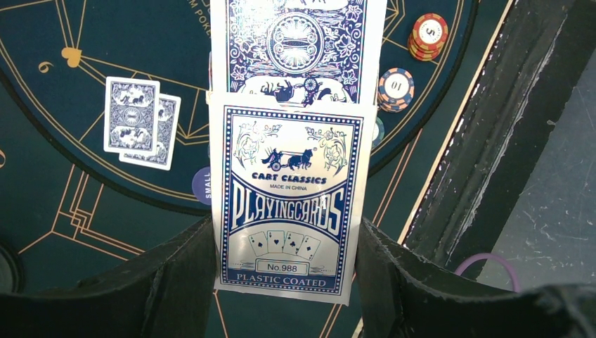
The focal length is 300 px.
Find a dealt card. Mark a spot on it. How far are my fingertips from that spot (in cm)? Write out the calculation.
Where the fingertips would meet: pixel (286, 221), depth ≈ 14.8 cm
Dealt card: pixel (131, 93), depth ≈ 35.3 cm
Ahead = object depth - fingertip depth = 35.3 - 14.8 = 20.5 cm
Right of the fingertips ≈ -19.4 cm
Down from the fingertips ≈ -11.6 cm
Straight-line distance = √(ahead² + right² + down²) = √(20.5² + (-19.4)² + (-11.6)²) = 30.5 cm
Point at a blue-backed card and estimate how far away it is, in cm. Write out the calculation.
Location: (294, 54)
Edge pixels: (213, 53), (379, 53)
Apparent size = 379 - 213 = 166 px
Physical size ≈ 6.2 cm
Distance = focal length × physical size / apparent size = 300 × 6.2 / 166 = 11.2 cm
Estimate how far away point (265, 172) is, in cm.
12.1
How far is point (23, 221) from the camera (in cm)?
37.1
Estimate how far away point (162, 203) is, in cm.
37.0
